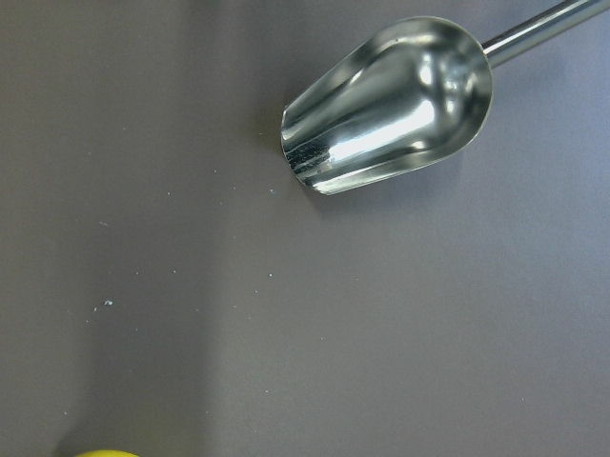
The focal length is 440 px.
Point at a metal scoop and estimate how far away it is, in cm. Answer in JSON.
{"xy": [391, 106], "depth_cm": 31.1}
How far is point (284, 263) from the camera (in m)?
0.332
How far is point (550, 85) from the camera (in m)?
0.346
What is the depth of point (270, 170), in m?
0.331
